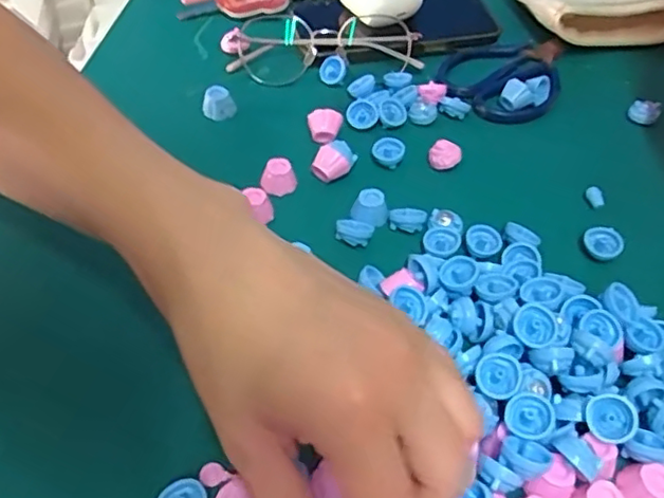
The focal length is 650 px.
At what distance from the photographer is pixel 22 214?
33.6 centimetres

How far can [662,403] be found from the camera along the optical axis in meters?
0.266

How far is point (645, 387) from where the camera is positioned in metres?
0.273

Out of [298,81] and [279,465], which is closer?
[279,465]

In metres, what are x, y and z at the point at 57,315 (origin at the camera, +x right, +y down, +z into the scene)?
(-0.124, 0.030, 0.304)

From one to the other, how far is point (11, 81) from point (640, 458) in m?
0.297

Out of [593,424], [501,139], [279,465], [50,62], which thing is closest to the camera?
[279,465]

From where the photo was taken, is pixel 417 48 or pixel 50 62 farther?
pixel 417 48

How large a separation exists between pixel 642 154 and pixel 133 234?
0.324 meters

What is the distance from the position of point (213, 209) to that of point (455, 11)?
0.348m

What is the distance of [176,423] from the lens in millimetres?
277

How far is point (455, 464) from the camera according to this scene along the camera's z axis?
200mm

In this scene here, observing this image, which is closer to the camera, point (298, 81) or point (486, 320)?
point (486, 320)

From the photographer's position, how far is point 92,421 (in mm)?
279

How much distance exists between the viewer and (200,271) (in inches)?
8.37

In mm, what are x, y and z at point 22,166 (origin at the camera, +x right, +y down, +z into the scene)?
(-126, -34, 273)

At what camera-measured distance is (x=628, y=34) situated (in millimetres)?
468

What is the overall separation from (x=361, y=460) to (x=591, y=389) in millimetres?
131

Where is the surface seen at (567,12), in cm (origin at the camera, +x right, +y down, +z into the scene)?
(16.3, -16.4, 44.0)

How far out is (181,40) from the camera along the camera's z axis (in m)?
0.473

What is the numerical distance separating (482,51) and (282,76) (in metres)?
0.148

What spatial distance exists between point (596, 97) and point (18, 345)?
1.217ft

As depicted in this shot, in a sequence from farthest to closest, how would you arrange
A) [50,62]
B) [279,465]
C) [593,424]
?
[50,62] → [593,424] → [279,465]
